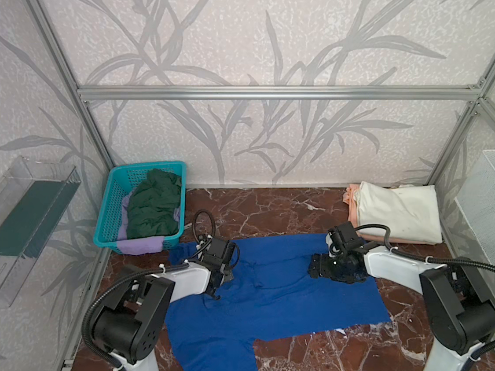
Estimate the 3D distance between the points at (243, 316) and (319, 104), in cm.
69.0
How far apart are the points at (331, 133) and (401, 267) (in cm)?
63.4
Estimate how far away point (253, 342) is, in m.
0.875
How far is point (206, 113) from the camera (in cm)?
104.9
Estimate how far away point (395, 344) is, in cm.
86.5
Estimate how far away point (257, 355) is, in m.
0.845
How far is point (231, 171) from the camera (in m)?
1.234
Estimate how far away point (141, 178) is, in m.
1.199
